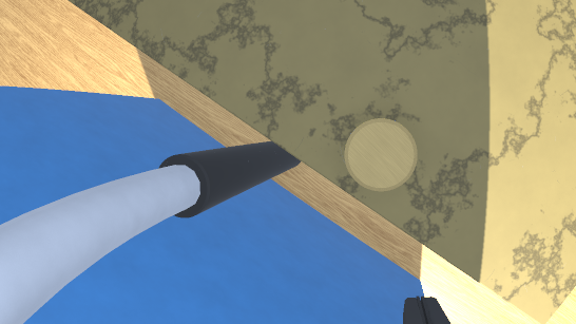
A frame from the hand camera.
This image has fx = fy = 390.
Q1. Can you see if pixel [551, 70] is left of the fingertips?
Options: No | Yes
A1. No

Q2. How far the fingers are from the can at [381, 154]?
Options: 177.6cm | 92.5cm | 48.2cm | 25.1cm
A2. 25.1cm

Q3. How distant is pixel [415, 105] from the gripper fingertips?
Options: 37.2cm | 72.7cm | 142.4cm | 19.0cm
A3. 37.2cm

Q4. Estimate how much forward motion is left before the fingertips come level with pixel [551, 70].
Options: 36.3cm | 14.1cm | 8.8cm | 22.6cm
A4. 36.3cm

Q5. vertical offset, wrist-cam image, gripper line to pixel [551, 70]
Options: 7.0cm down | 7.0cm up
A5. 7.0cm up

